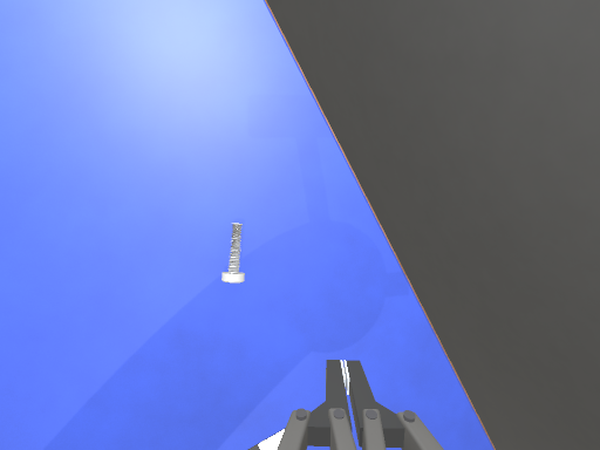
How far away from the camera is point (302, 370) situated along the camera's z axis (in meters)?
0.223

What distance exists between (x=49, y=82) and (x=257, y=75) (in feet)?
0.450

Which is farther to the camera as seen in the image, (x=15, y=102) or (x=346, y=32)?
(x=346, y=32)

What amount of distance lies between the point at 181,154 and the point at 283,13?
40.08 inches

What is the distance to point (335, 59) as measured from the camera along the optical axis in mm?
848

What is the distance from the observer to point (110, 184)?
0.676 feet

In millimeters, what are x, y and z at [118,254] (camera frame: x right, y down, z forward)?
(-121, 20, 205)

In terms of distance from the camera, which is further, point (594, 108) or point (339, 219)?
point (594, 108)

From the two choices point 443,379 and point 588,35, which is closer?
point 443,379

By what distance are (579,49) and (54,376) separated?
598 millimetres

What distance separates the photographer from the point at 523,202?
52.9 centimetres

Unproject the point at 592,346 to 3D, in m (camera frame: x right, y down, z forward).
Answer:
(0.520, 0.216, 0.543)

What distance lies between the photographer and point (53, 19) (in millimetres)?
204

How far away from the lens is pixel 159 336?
0.679 feet

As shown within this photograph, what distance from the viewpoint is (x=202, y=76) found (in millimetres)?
219

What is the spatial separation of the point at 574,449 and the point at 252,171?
3.363 feet

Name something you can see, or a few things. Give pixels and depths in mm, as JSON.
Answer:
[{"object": "bolt", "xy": [234, 258], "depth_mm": 208}]

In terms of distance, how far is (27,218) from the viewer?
197 millimetres
